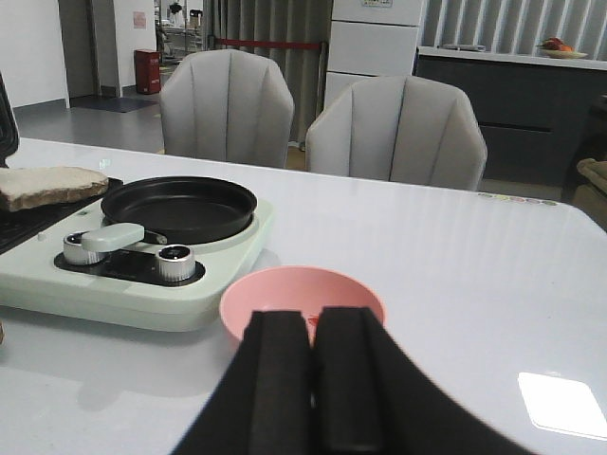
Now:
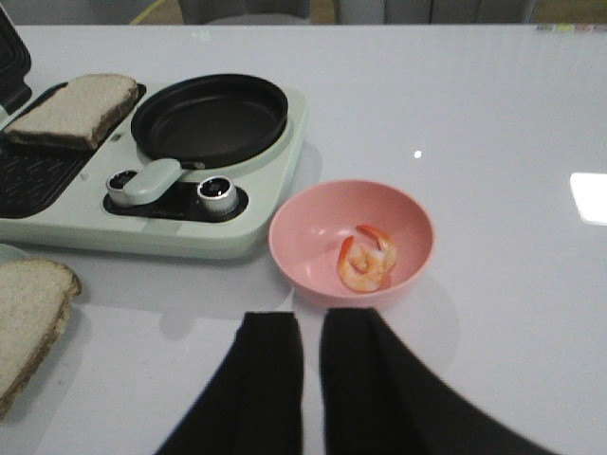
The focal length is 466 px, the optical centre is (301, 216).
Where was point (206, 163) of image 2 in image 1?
[168, 238]
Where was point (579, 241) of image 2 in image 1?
[528, 358]
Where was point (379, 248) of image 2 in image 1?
hidden
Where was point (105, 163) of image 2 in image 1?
[67, 229]
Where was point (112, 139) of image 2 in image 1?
[78, 214]
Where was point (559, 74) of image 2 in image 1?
[500, 229]
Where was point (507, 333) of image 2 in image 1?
hidden
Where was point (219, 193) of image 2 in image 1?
[177, 258]
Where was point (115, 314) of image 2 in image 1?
[30, 377]
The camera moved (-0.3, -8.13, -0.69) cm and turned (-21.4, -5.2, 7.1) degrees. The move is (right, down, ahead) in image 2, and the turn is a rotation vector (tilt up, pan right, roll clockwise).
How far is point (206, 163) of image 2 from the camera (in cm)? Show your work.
Match in image 1: (168, 238)
Lens distortion: small
Without the rotation = (168, 238) rotated by (21.4, 5.2, -7.1) degrees = (201, 75)
Disparity in y = 75 − 163 = -88 px
Pixels from centre = 75 − 216 = -141 px
Depth = (focal length × move down − pixels from centre × move ahead) / disparity = (466 × (-8.13) − (-141) × (-0.69)) / (-88) = (-3788.58 − 97.29) / (-88) = -3885.87 / (-88) = 44.2 cm
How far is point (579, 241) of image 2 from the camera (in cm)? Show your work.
Match in image 1: (528, 358)
Lens distortion: small
Without the rotation = (528, 358) rotated by (21.4, 5.2, -7.1) degrees = (580, 150)
Disparity in y = 150 − 241 = -91 px
Pixels from centre = 150 − 216 = -66 px
Depth = (focal length × move down − pixels from centre × move ahead) / disparity = (466 × (-8.13) − (-66) × (-0.69)) / (-91) = (-3788.58 − 45.54) / (-91) = -3834.12 / (-91) = 42.1 cm
